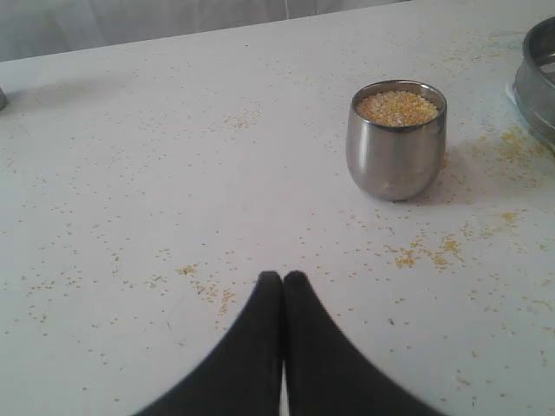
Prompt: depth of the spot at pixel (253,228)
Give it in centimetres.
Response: about 33.6 cm

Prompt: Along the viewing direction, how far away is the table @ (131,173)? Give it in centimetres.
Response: about 41.3 cm

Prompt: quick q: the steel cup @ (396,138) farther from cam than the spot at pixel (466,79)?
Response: no

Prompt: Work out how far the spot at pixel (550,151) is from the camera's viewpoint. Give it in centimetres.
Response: about 36.9 cm

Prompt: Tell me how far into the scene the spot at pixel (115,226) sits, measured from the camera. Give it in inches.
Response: about 14.1 in

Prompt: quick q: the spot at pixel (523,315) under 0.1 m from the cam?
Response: no

